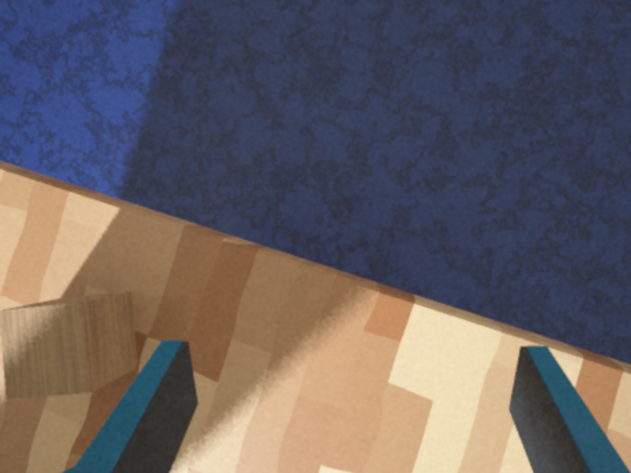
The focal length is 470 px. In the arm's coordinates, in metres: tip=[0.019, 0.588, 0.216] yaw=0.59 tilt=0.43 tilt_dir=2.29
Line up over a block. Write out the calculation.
Block: at (67, 345)
Going straight down, the gripper lands at: (369, 298)
Gap right in the image: about -0.144 m
Gap up in the image: about -0.021 m
Image right, in the arm's axes = (cos(yaw), sin(yaw)) = (cos(0.59), sin(0.59)) = (0.831, 0.556)
Image up, in the arm's axes = (-sin(yaw), cos(yaw)) = (-0.556, 0.831)
Move = gap right * image right + gap up * image up = -0.144 * (0.831, 0.556) + (-0.021) * (-0.556, 0.831) = (-0.108, -0.098) m
New position = tip + move = (0.019, 0.588) + (-0.108, -0.098) = (-0.089, 0.490) m
Distance to move = sqrt((-0.108)^2 + (-0.098)^2) = 0.146 m
Lined up to begin with (within 0.02 m)? 0.146 >= 0.02, so no
